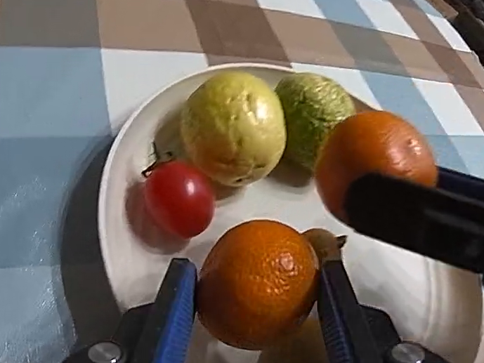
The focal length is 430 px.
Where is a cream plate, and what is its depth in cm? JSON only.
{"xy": [436, 301], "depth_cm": 21.3}
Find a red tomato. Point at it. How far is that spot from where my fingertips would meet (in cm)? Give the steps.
Where the fingertips would meet: at (255, 271), depth ≈ 13.1 cm
Red tomato: at (180, 198), depth ≈ 16.2 cm
Forward = object depth − fingertip depth = 16.2 − 13.1 = 3.1 cm
Right of the fingertips ≈ -2.9 cm
Down from the fingertips ≈ -2.0 cm
Total distance = √(forward² + right² + down²) = √(3.1² + (-2.9)² + (-2.0)²) = 4.7 cm
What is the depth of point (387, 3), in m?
0.45
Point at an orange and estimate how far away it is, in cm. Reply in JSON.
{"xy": [258, 284], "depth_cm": 11.1}
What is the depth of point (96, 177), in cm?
18.6
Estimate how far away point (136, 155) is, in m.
0.18
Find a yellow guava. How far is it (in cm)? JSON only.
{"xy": [233, 128], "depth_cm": 17.5}
